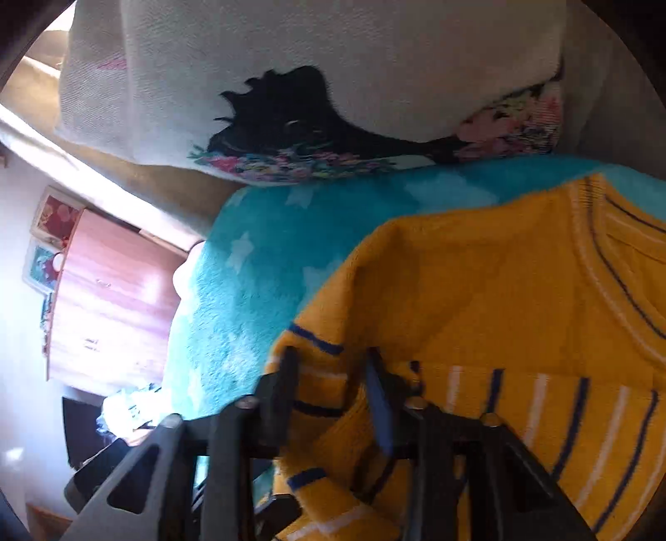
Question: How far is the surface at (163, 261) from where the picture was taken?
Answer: 54.4 inches

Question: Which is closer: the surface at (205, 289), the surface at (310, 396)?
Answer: the surface at (310, 396)

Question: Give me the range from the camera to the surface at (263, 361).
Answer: 7.9 inches

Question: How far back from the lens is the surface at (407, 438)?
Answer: 2.5 inches

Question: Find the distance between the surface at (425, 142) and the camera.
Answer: 4.2 inches

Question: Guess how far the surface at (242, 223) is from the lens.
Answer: 12.1 inches

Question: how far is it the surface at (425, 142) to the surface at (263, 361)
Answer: 7.5 inches

